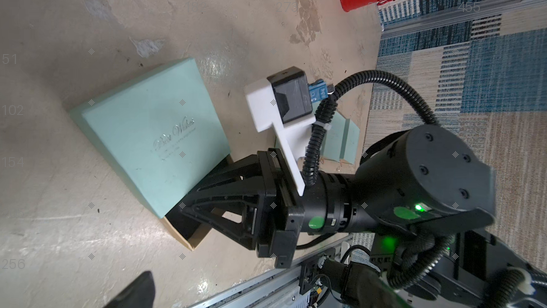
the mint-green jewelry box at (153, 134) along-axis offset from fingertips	3.1 inches
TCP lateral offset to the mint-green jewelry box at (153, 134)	left by 2.9 inches
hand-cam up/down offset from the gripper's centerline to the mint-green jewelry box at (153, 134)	up by 1.4 inches
